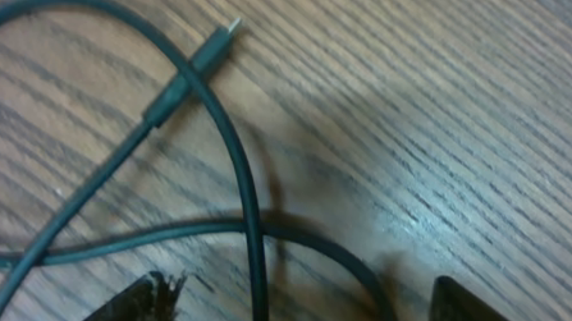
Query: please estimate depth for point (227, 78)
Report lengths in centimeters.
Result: Around 13.3 centimeters.
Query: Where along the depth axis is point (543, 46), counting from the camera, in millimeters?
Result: 125 millimeters, roughly.
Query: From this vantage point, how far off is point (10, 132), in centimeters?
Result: The depth is 13.8 centimeters.
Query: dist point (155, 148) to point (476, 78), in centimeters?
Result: approx 10.3 centimeters
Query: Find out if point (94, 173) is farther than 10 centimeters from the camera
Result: Yes.
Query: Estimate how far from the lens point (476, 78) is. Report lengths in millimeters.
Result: Close to 126 millimeters.
